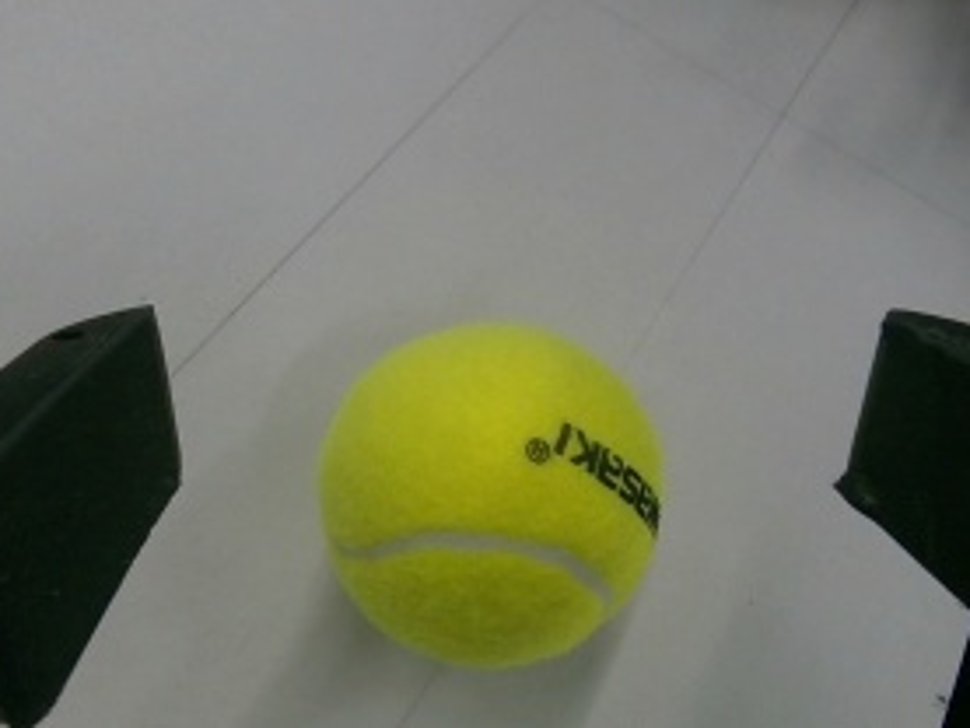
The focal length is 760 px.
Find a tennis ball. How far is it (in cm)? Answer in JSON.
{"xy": [488, 449], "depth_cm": 12.1}
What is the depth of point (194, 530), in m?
0.170
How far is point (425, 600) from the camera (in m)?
0.126
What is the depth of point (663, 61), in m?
0.262
